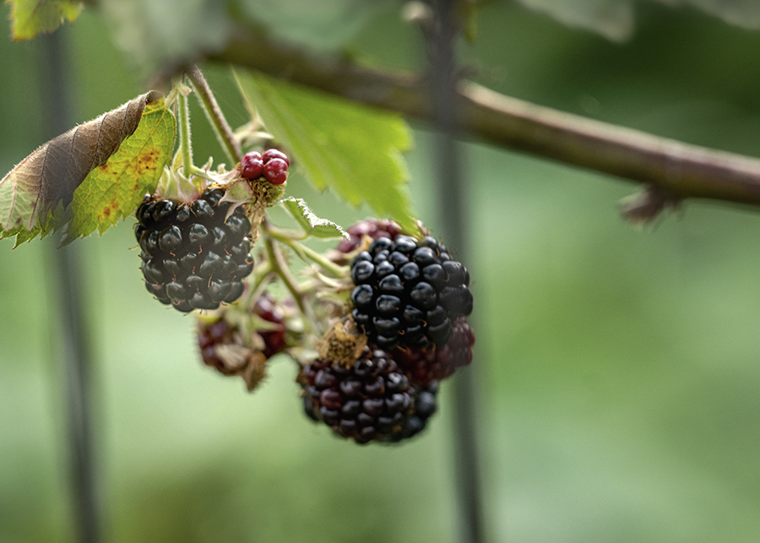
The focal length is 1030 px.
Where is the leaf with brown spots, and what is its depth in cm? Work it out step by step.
Location: (124, 175)
Edges: (67, 242), (171, 114)
Apparent span = √((171 - 67)² + (242 - 114)²) = 165 px
Real span ≈ 2.4 cm
Distance from the camera = focal length · real span / apparent span = 1030 · 2.4 / 165 = 15.0 cm
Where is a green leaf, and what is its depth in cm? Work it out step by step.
Location: (338, 143)
Edges: (236, 70), (415, 224)
Apparent span = √((415 - 236)² + (224 - 70)²) = 236 px
Real span ≈ 4.4 cm
Distance from the camera = focal length · real span / apparent span = 1030 · 4.4 / 236 = 19.2 cm
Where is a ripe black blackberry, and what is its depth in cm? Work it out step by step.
Location: (193, 250)
Edges: (144, 198), (238, 297)
Apparent span = √((238 - 144)² + (297 - 198)²) = 137 px
Real span ≈ 2.0 cm
Distance from the camera = focal length · real span / apparent span = 1030 · 2.0 / 137 = 15.0 cm
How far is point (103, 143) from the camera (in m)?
0.145
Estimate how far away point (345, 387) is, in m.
0.173
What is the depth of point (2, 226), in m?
0.145
